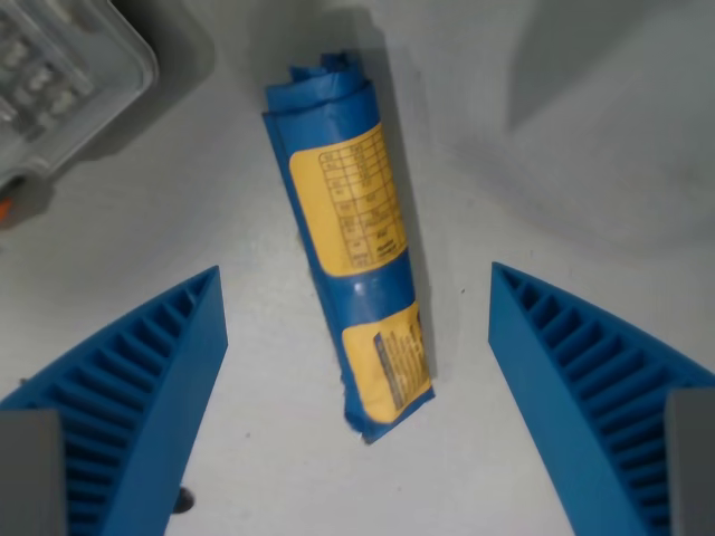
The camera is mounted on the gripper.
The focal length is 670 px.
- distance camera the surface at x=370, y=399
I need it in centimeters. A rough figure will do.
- That's 27 centimeters.
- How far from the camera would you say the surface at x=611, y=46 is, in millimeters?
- About 242 millimeters from the camera.
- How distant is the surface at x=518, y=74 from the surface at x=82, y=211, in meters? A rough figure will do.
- My estimate is 0.17 meters.
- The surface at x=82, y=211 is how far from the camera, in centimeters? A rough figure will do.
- I'd say 26 centimeters.
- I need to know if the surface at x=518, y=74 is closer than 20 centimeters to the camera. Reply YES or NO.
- NO.
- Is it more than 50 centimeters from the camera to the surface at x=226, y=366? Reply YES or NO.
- NO.
